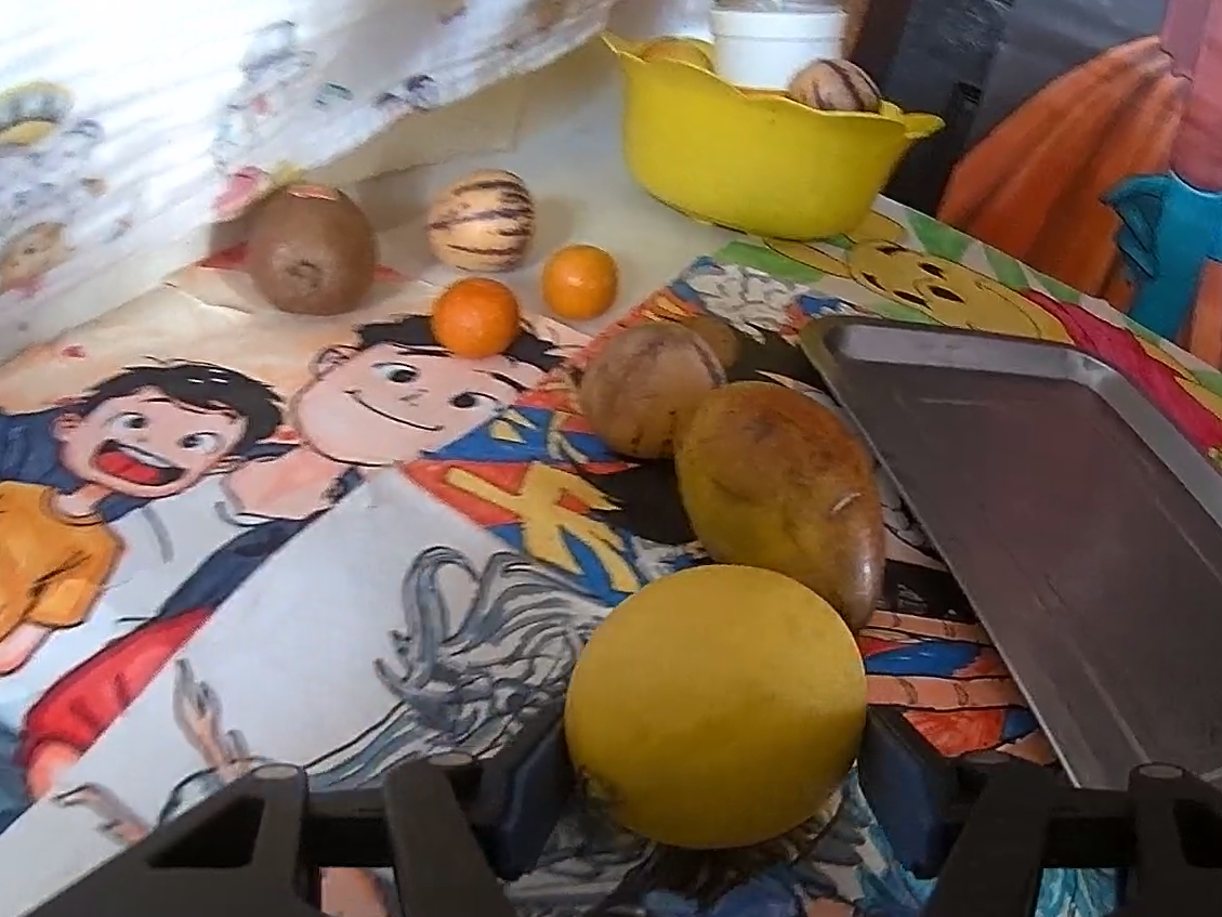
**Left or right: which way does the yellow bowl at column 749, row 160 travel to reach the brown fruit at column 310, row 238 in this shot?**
Left.

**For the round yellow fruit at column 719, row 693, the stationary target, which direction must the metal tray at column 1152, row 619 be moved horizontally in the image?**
Left.

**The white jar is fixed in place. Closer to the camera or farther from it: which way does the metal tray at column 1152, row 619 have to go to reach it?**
Farther.

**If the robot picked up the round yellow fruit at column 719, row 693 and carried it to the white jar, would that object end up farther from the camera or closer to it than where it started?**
Farther.

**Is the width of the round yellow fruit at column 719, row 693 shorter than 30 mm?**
No.

